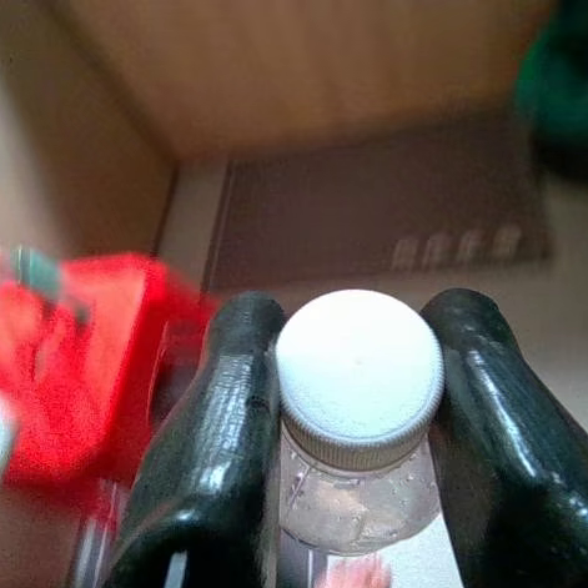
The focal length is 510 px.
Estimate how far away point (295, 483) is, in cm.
9.5
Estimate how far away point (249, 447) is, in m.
0.060
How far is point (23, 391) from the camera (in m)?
0.633
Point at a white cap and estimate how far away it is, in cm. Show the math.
Position in the image: (357, 355)
Opposite edges: (359, 290), (359, 470)
Apparent size = 470 - 290 = 180 px
Actual size ≈ 3.1 cm
Distance from the camera = focal length * actual size / apparent size = 510 * 3.1 / 180 = 8.8 cm
